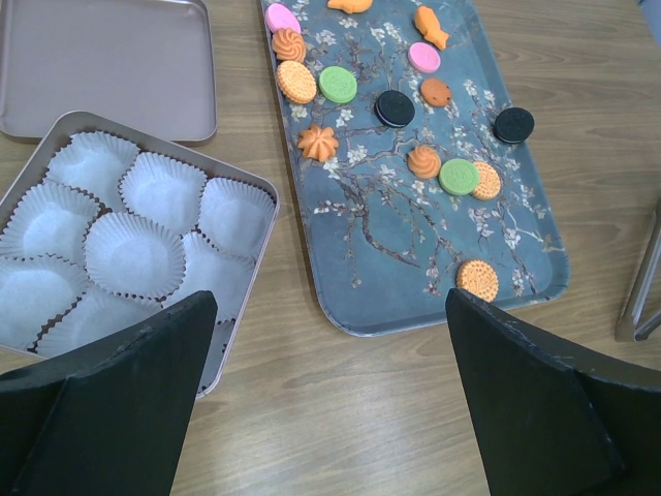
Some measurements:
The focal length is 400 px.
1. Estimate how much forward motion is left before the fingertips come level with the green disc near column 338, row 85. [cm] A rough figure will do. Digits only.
35
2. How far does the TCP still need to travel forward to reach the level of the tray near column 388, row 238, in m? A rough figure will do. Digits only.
0.20
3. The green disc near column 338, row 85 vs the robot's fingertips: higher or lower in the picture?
higher
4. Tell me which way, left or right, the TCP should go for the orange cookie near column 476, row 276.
right
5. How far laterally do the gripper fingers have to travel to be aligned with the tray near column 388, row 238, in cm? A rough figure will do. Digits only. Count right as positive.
+6
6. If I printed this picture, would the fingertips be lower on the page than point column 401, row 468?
no
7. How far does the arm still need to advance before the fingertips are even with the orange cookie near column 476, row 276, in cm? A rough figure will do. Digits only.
17
